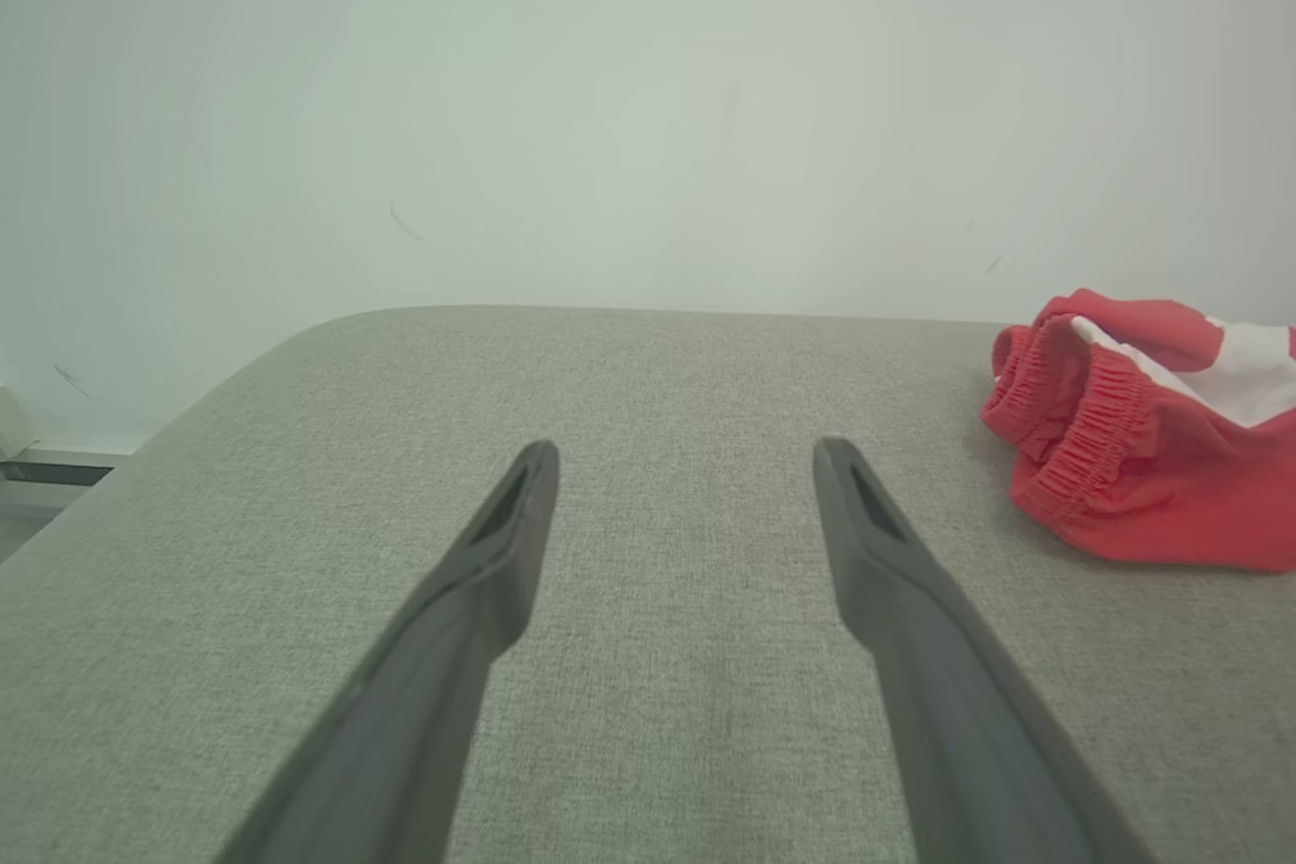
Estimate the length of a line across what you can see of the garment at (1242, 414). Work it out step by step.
Actual span ≈ 9.3 cm
Opposite edges: (1224, 563), (1254, 325)
Span in the image = sqrt((1254 - 1224)^2 + (563 - 325)^2) = 240 px
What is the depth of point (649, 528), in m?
0.266
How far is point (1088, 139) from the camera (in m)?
0.556
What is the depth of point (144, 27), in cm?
53.8
